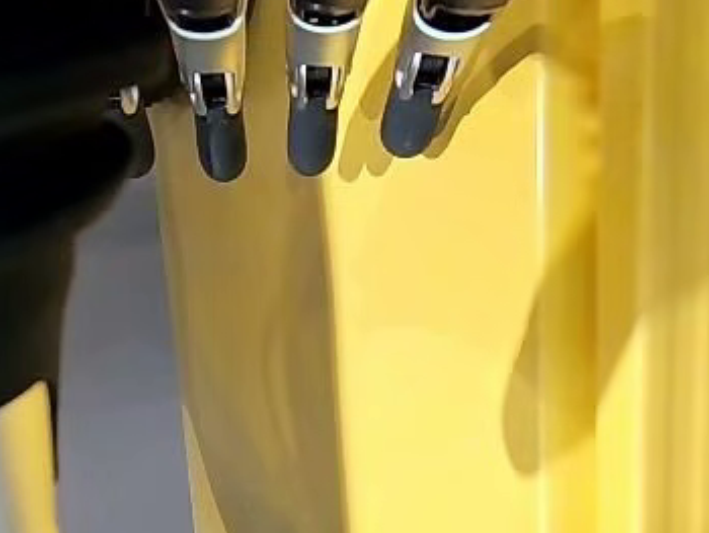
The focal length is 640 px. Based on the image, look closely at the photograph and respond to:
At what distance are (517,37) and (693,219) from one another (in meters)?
0.045

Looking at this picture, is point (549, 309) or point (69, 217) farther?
point (549, 309)

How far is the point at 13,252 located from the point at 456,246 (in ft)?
0.357

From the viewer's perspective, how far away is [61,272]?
61 mm

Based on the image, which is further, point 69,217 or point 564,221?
point 564,221

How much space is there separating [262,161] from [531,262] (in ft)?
0.437

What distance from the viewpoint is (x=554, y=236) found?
0.409 ft

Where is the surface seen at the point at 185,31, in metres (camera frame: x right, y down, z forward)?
(-0.035, -0.048, 0.128)

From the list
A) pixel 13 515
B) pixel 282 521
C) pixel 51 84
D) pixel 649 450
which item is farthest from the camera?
pixel 282 521

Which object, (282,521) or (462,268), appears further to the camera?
(282,521)

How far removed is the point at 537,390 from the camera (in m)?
0.134

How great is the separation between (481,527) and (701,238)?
0.279 ft

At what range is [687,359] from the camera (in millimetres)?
116

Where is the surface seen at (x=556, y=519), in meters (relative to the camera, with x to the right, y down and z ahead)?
(0.040, 0.052, 0.135)

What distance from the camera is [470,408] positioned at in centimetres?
15.4

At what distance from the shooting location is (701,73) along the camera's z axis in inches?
4.28

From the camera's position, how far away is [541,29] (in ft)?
0.391

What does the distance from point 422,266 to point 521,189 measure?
0.125 feet

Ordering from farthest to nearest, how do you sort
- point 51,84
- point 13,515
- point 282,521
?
point 282,521, point 13,515, point 51,84

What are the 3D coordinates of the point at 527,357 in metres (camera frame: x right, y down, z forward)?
(0.035, 0.019, 0.135)

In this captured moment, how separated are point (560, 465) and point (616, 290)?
40 mm

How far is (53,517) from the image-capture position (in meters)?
0.078

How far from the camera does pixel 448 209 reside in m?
0.150
